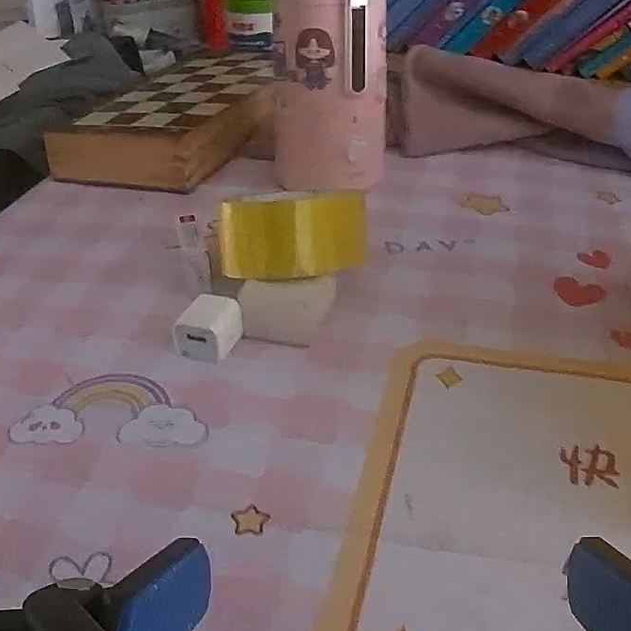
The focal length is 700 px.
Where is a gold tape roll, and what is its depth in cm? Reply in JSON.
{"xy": [292, 236], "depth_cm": 36.5}
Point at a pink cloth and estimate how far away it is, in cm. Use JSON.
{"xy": [503, 118], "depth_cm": 57.5}
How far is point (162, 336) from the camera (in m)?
0.37
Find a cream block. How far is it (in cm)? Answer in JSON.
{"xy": [289, 309], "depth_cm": 36.0}
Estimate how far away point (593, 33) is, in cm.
63.6
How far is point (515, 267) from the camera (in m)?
0.44
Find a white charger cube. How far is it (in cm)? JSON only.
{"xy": [209, 325], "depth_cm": 34.4}
